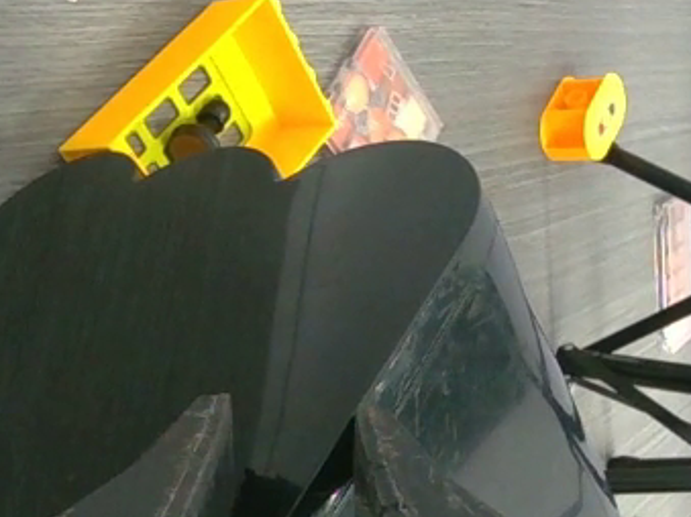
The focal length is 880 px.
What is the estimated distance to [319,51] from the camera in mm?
412

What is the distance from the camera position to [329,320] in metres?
0.18

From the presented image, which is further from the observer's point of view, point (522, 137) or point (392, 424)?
point (522, 137)

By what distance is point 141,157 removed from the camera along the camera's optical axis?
33.1 centimetres

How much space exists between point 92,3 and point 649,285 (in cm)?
55.3

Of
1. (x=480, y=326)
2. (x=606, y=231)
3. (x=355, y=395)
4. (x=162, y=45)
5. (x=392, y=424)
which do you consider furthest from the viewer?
(x=606, y=231)

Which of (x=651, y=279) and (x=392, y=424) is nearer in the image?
(x=392, y=424)

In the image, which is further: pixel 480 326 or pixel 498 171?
pixel 498 171

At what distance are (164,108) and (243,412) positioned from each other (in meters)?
0.20

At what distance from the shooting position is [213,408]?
0.13m

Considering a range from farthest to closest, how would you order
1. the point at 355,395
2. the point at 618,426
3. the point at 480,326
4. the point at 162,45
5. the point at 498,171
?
the point at 618,426 → the point at 498,171 → the point at 162,45 → the point at 480,326 → the point at 355,395

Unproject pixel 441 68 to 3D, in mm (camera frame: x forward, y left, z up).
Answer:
(489, -51, 103)

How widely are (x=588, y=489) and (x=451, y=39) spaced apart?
0.33 meters

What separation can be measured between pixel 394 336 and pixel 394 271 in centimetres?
2.1

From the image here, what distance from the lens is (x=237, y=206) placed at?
0.24m

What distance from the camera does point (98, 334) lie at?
0.700 feet

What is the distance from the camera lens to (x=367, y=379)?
0.511 ft

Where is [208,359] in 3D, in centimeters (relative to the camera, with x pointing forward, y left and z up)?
(18.3, 2.9, -2.1)

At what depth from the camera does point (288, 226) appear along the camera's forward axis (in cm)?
21.7

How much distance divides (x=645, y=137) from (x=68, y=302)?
580mm

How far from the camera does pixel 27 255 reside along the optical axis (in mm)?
267

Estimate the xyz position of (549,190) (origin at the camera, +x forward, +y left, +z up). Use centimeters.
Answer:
(59.4, -13.4, 4.5)

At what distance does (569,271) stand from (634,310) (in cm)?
12.6
